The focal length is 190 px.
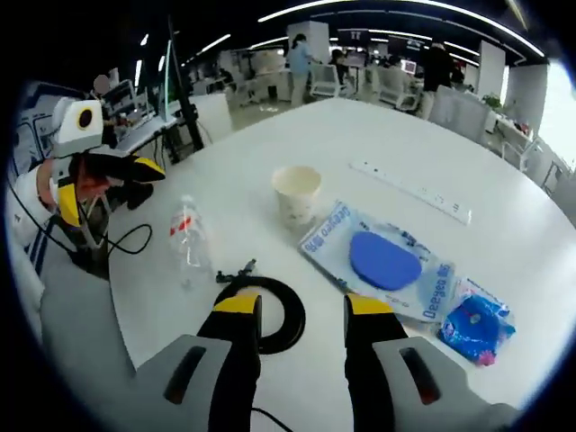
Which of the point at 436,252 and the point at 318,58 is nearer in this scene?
the point at 436,252

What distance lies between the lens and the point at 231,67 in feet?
12.214

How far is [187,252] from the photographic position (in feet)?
0.723

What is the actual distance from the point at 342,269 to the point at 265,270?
4.09 inches

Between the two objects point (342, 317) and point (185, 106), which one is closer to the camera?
point (342, 317)

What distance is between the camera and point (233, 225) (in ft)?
1.029

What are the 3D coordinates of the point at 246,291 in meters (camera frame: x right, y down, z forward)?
(-0.069, 0.107, 0.227)

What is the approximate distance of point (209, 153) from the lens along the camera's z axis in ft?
1.768

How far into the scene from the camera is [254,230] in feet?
0.991

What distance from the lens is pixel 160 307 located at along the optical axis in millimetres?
204

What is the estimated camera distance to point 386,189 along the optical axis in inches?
13.60

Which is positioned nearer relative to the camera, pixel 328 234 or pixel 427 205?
pixel 328 234

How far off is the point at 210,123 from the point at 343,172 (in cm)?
179.3

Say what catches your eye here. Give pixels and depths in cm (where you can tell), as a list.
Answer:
- crumpled blue bag [477,326]
- cable [292,317]
- power strip [409,191]: 33.6 cm
- bottle [189,241]: 23.2 cm

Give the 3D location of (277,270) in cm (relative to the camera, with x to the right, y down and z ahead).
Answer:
(-2.8, 8.2, 24.8)

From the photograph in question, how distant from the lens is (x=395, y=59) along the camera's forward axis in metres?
1.929

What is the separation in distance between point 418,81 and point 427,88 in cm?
59.7

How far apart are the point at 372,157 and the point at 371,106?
0.541 m
